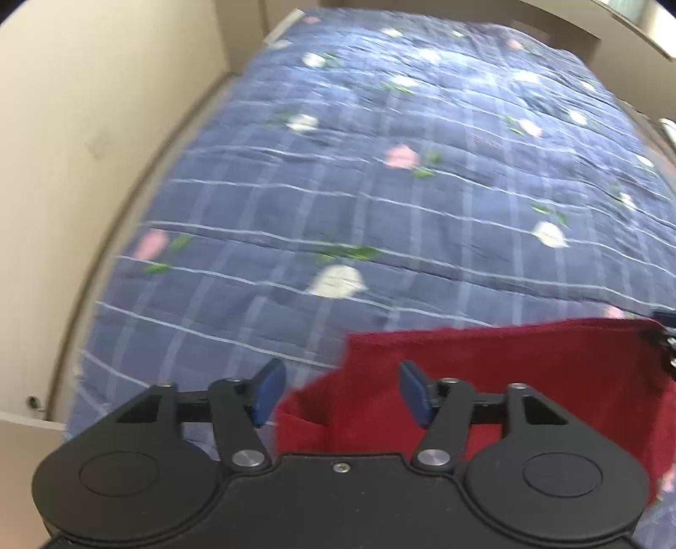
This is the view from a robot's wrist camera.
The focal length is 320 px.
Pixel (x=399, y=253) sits 13.4 inches from the camera.
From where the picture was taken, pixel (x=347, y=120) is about 17.2 inches away.
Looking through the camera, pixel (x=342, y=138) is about 16.5 inches away.
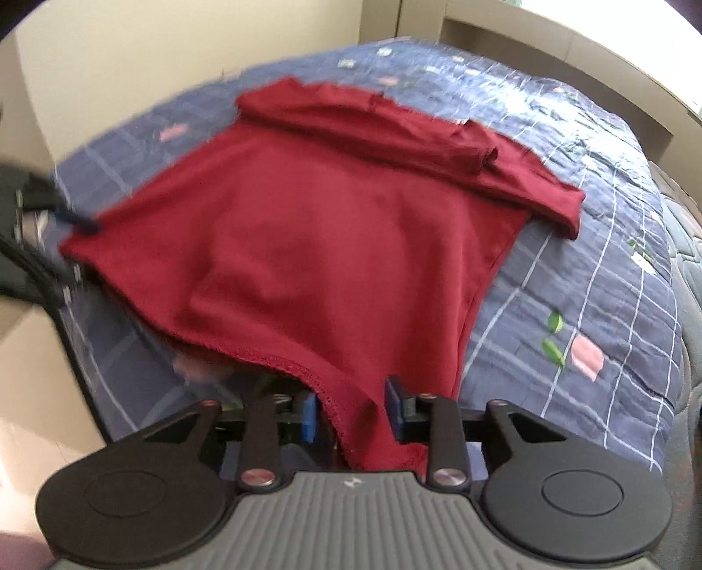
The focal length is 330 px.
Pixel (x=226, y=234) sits 9.6 inches from the camera.
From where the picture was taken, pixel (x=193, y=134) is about 15.1 inches away.
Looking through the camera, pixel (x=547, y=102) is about 27.2 inches away.
